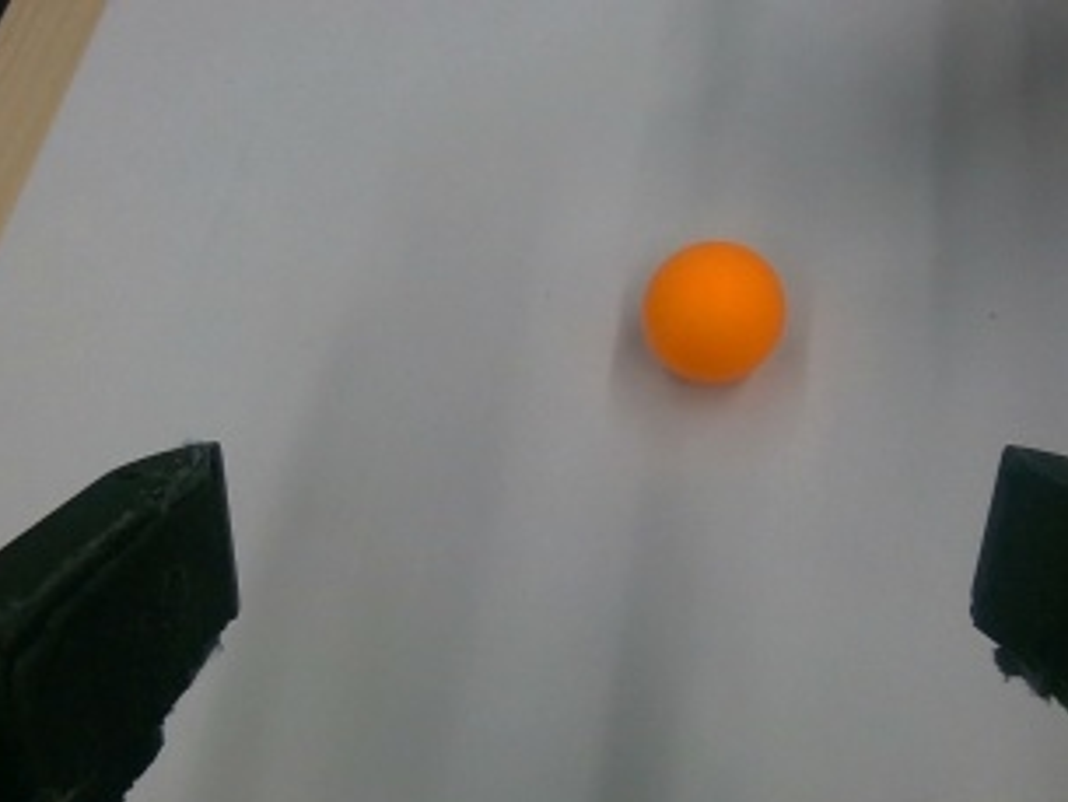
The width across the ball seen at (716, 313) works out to 0.040 meters.
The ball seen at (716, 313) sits 0.205 meters from the camera.
